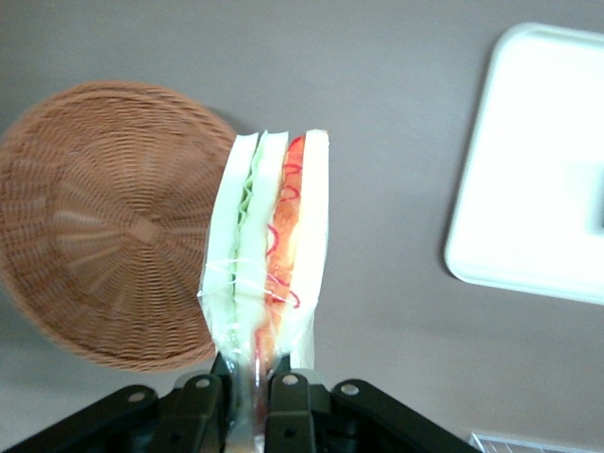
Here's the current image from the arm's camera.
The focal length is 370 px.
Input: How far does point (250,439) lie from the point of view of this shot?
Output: 0.126 meters
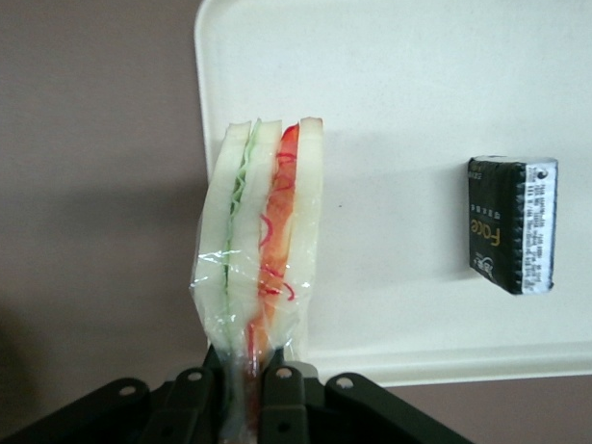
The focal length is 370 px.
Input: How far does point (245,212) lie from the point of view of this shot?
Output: 0.164 meters
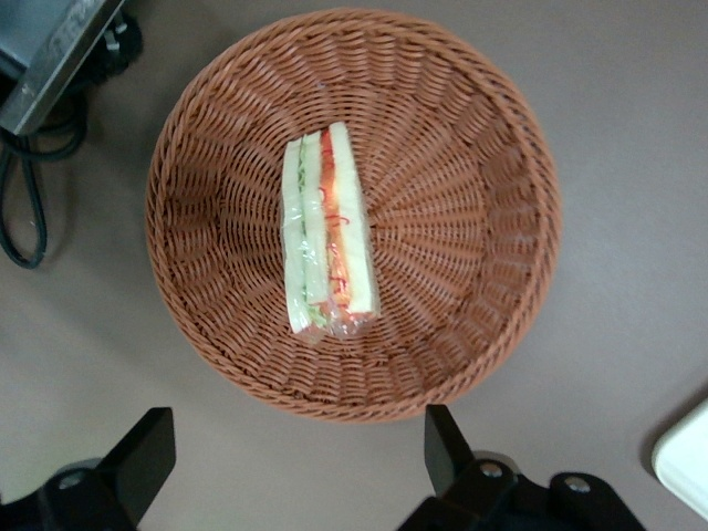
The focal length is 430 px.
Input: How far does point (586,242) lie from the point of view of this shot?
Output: 0.345 meters
